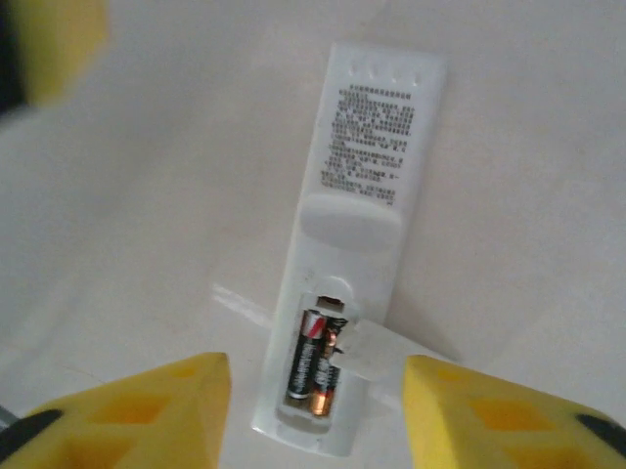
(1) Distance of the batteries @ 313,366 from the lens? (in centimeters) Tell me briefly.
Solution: The batteries @ 313,366 is at a depth of 16.8 cm.
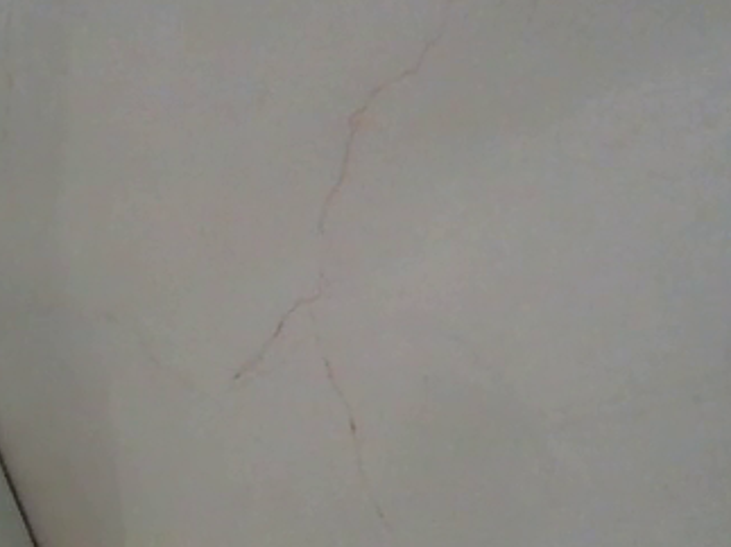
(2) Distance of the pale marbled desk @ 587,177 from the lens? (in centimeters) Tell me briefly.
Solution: The pale marbled desk @ 587,177 is at a depth of 18.0 cm.
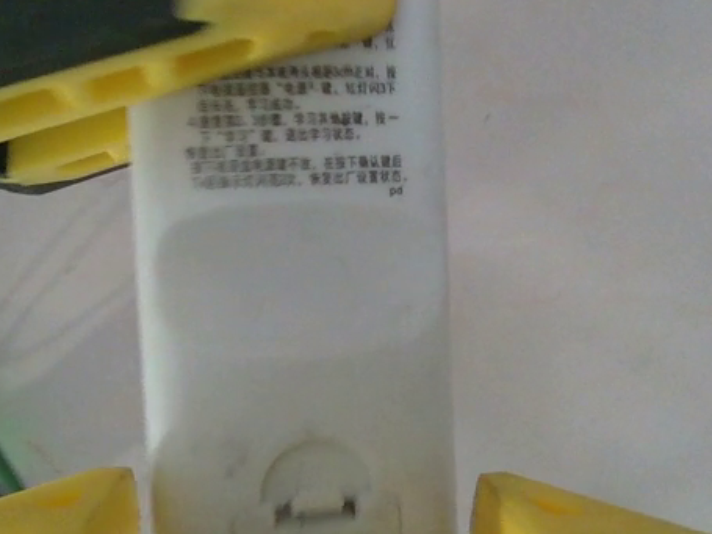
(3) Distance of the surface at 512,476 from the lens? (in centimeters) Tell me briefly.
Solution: The surface at 512,476 is at a depth of 9.0 cm.
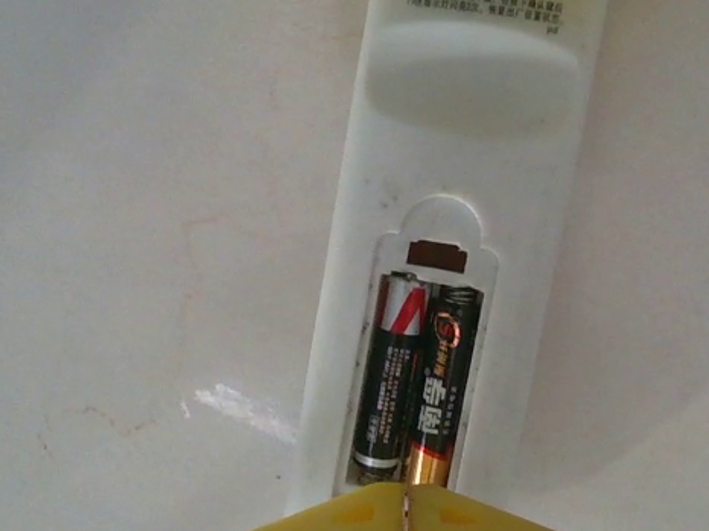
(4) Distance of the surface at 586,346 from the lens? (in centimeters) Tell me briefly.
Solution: The surface at 586,346 is at a depth of 13.1 cm.
